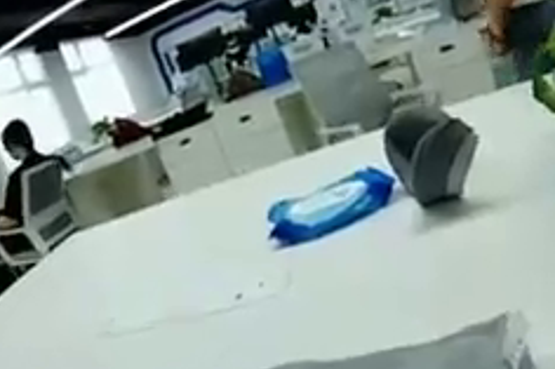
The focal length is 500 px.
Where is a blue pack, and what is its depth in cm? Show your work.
Position in the image: (302, 217)
Edge pixels: (271, 230), (394, 182)
Size in pixels = sqrt((394 - 271)**2 + (230 - 182)**2) = 132 px
True size ~ 17.8 cm
Depth = focal length * true size / size in pixels = 500 * 17.8 / 132 = 67.4 cm
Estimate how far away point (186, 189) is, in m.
3.046
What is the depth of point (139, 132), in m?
3.889
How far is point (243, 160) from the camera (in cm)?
291.2
